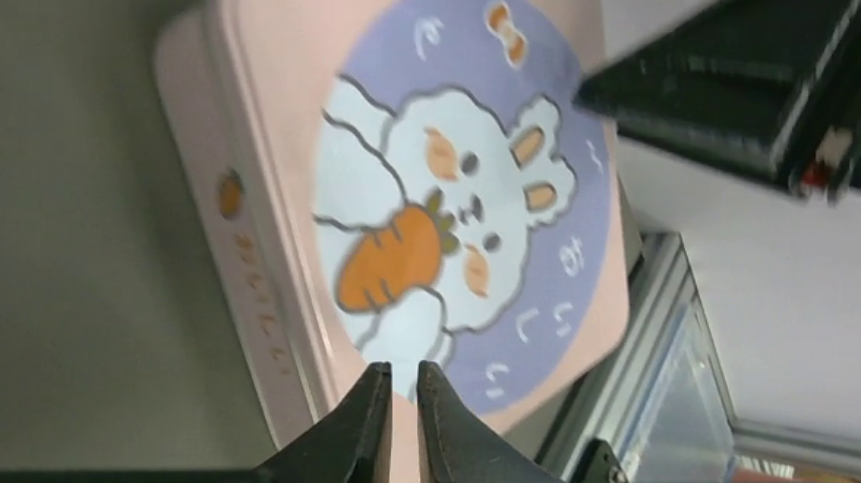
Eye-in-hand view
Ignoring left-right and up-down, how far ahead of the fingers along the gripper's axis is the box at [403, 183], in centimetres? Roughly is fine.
Close to 7cm.
